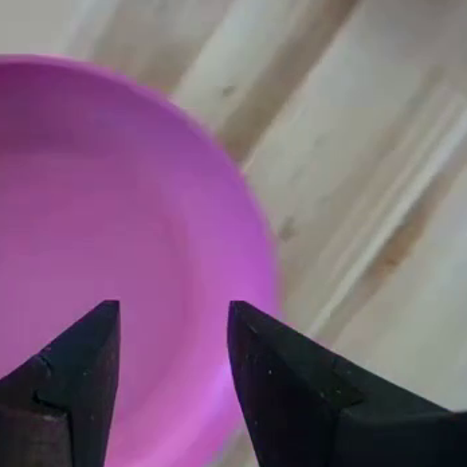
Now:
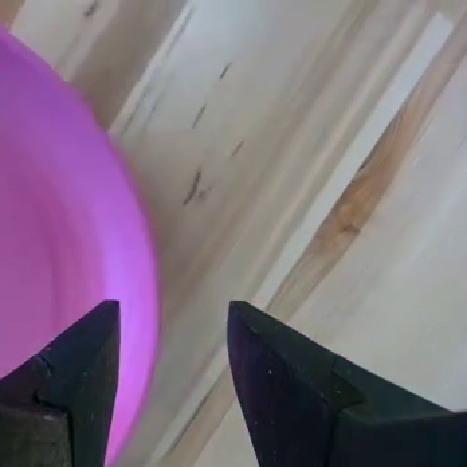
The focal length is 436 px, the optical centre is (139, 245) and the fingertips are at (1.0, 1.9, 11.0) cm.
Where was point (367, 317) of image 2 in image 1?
[394, 330]
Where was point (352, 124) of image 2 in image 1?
[402, 184]
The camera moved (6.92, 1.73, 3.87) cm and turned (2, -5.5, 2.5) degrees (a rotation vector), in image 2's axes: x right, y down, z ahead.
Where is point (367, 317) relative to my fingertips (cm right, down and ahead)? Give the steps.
In image 1: (394, 330)
Lens distortion: small
Corrected for the turn = (394, 330) rotated by (-2, 5.5, -2.5) degrees = (460, 339)
Disparity in x = 460 − 367 = 93 px
Pixels from centre = 460 − 139 = 321 px
Depth = (focal length × move right − pixels from centre × move ahead) ÷ disparity = (436 × 6.92 − 321 × 3.87) ÷ 93 = (3017.12 − 1242.27) ÷ 93 = 1774.85 ÷ 93 = 19.1 cm
Right of the camera = (x − centre x) × depth ÷ focal length = (367 − 139) × 19.1 ÷ 436 = 10.0 cm
Down from the camera = (y − centre y) × depth ÷ focal length = (317 − 245) × 19.1 ÷ 436 = 3.2 cm
From the fingertips = (right, down, depth) − fingertips = (10.0, 3.2, 19.1) − (1.0, 1.9, 11.0) = (9.0, 1.3, 8.1) cm
If I closed now, would that point be between the fingertips? no
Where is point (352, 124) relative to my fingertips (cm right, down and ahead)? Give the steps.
In image 1: (402, 184)
Lens distortion: small
Corrected for the turn = (402, 184) rotated by (-2, 5.5, -2.5) degrees = (458, 183)
Disparity in x = 458 − 352 = 106 px
Pixels from centre = 458 − 139 = 319 px
Depth = (focal length × move right − pixels from centre × move ahead) ÷ disparity = (436 × 6.92 − 319 × 3.87) ÷ 106 = (3017.12 − 1234.53) ÷ 106 = 1782.59 ÷ 106 = 16.8 cm
Right of the camera = (x − centre x) × depth ÷ focal length = (352 − 139) × 16.8 ÷ 436 = 8.2 cm
Down from the camera = (y − centre y) × depth ÷ focal length = (124 − 245) × 16.8 ÷ 436 = -4.7 cm
From the fingertips = (right, down, depth) − fingertips = (8.2, -4.7, 16.8) − (1.0, 1.9, 11.0) = (7.2, -6.6, 5.8) cm
If I closed now, would that point be between the fingertips? no
